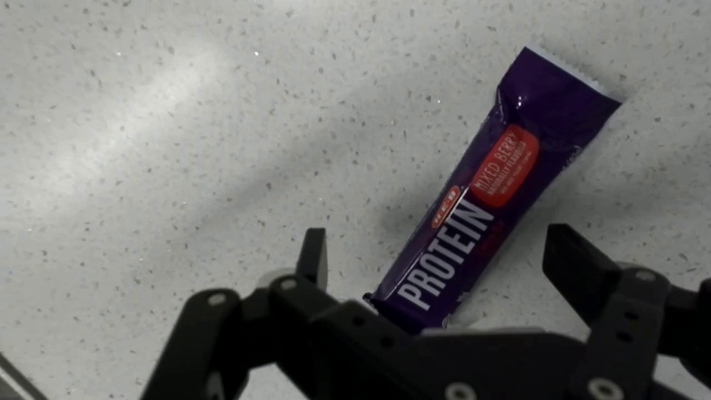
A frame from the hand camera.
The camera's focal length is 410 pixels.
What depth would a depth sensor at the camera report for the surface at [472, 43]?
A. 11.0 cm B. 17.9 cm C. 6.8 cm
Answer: B. 17.9 cm
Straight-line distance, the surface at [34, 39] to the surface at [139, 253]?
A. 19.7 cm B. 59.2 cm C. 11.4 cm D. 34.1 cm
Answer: C. 11.4 cm
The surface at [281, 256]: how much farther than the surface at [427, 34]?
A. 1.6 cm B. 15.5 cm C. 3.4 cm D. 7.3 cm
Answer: C. 3.4 cm
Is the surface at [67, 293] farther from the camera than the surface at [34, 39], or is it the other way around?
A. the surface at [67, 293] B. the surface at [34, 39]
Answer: A. the surface at [67, 293]
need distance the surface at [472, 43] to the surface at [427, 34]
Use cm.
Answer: 2.0 cm
